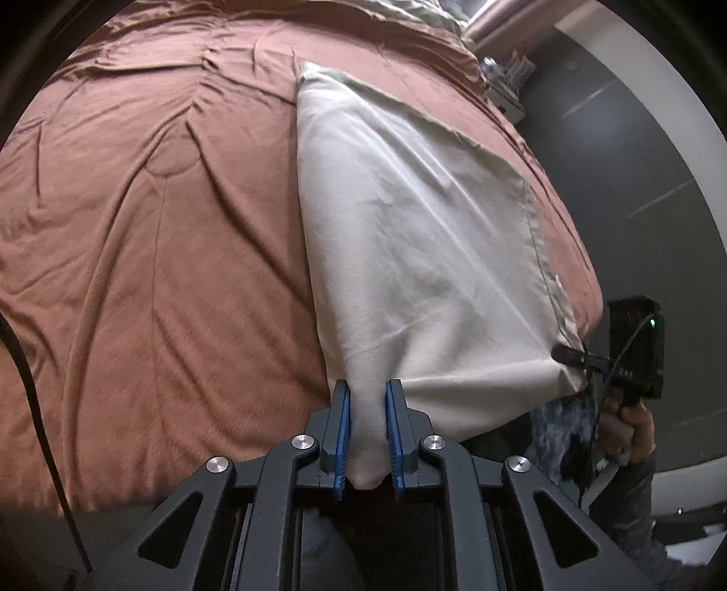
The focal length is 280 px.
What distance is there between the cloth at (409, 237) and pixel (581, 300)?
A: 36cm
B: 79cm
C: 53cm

C: 53cm

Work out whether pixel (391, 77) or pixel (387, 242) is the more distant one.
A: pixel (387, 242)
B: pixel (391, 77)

B: pixel (391, 77)

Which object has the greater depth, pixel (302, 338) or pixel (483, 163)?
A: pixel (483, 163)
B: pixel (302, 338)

A: pixel (483, 163)

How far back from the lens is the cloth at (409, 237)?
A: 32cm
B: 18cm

B: 18cm

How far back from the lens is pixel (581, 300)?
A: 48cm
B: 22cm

A: 48cm

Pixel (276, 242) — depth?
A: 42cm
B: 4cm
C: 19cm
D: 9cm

C: 19cm

